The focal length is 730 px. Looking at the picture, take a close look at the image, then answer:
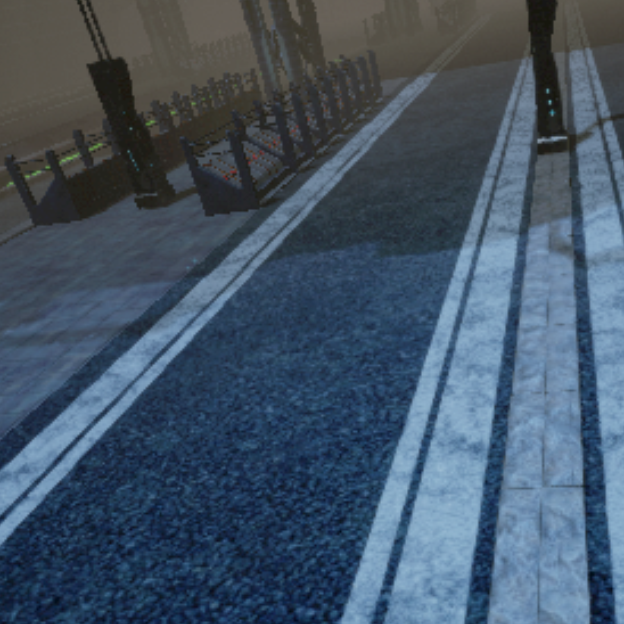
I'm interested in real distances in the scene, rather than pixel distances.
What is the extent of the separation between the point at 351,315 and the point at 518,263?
82.0 inches

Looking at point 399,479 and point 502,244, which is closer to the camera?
point 399,479

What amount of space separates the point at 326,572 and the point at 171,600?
976 mm

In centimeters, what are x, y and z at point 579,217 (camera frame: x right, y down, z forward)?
(352, -123, 944)

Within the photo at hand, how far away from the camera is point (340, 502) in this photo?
5.00 m

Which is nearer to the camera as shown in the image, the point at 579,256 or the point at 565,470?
the point at 565,470

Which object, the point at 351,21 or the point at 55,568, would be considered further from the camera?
the point at 351,21

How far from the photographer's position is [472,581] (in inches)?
156

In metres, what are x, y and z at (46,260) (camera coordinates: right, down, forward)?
(-4.13, -0.67, 13.32)

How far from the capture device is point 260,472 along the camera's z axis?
18.5 feet

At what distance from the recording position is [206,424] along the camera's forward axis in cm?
659

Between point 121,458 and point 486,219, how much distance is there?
6.00 m

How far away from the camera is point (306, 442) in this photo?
19.2ft

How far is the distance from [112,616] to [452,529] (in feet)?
7.05

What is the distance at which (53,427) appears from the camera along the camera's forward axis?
731 cm

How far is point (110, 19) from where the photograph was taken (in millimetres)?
65145

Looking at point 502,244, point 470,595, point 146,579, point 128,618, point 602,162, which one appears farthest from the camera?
point 602,162

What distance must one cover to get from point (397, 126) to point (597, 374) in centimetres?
1337

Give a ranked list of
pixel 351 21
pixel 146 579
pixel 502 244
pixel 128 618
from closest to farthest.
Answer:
pixel 128 618, pixel 146 579, pixel 502 244, pixel 351 21

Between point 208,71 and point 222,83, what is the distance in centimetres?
2597

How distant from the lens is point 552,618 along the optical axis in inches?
137

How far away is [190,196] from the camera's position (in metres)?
15.6

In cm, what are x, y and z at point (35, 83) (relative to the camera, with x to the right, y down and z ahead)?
(-1759, -1447, 5728)
